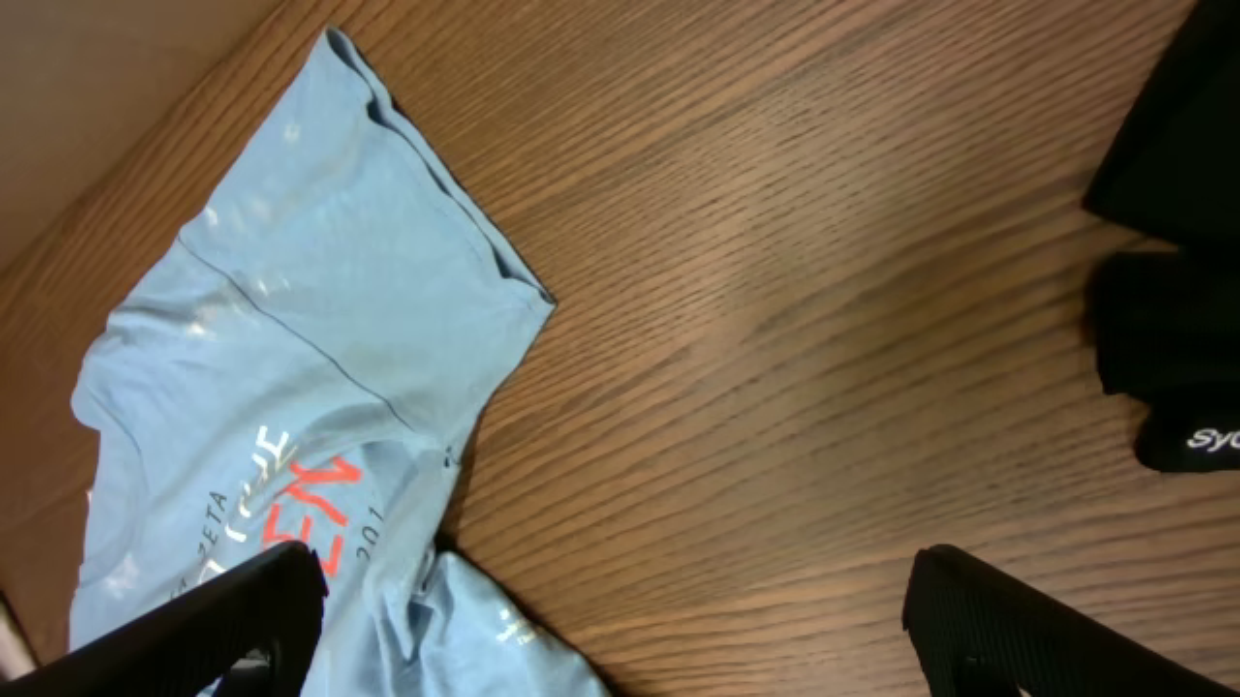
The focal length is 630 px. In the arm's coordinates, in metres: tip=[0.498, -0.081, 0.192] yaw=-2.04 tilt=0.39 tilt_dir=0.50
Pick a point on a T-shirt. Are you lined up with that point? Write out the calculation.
T-shirt: at (312, 345)
Spot straight below the gripper: (760, 338)
Gap right in the picture: about -0.257 m
Gap up in the picture: about -0.024 m
Picture right, in the arm's axes = (cos(yaw), sin(yaw)) = (cos(-2.04), sin(-2.04)) = (-0.452, -0.892)
Picture up, in the arm's axes = (-sin(yaw), cos(yaw)) = (0.892, -0.452)
Move = gap right * picture right + gap up * picture up = -0.257 * (-0.452, -0.892) + (-0.024) * (0.892, -0.452) = (0.095, 0.240) m
Target = tip + move = (0.498, -0.081) + (0.095, 0.240) = (0.593, 0.159) m
Length of the move = sqrt(0.095^2 + 0.240^2) = 0.258 m
Lined up (within 0.02 m)? 0.258 >= 0.02, so no
